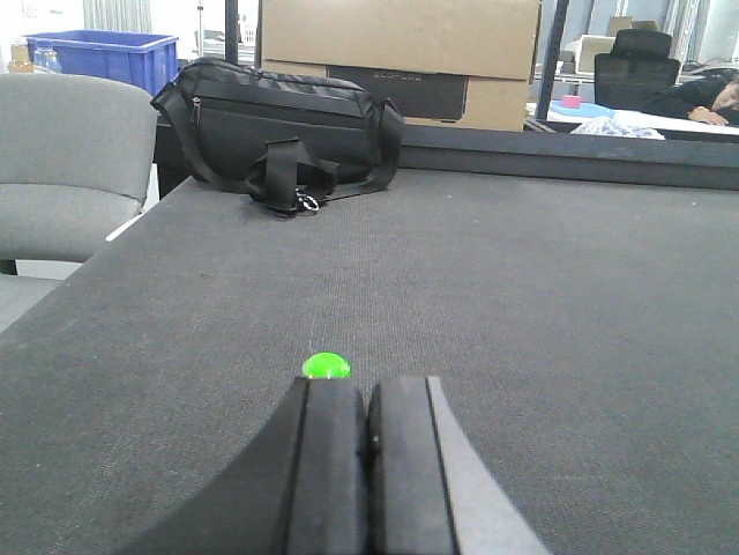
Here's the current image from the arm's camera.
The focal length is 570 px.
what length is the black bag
34.7 cm

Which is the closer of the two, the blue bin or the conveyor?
the conveyor

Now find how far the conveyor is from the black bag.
45.5 cm

